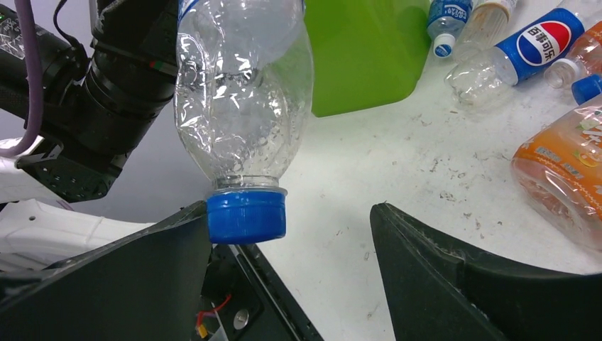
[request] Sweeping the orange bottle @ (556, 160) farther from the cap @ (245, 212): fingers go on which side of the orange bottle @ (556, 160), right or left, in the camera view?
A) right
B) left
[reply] B)
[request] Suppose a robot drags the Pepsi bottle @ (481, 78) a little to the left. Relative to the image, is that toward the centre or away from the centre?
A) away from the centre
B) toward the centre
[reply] B)
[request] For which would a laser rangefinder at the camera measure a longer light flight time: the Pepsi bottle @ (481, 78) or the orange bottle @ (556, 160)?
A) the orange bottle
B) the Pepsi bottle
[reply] B)
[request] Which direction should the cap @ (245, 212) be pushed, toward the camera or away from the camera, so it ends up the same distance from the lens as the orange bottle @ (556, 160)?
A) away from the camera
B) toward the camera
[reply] A)
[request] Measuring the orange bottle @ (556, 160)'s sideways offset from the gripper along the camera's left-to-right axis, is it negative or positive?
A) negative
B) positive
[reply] B)
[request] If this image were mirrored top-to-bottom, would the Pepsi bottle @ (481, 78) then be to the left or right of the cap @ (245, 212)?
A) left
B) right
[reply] B)
